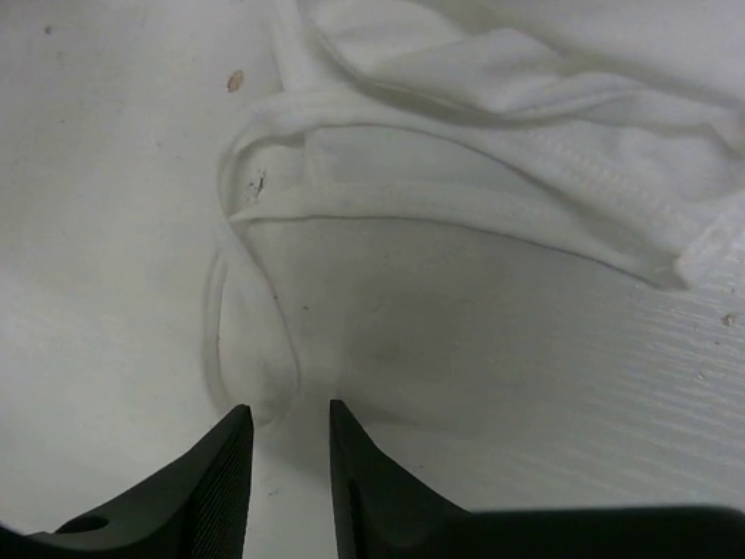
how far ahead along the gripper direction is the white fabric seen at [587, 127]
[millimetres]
around 22 mm
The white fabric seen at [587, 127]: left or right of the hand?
right
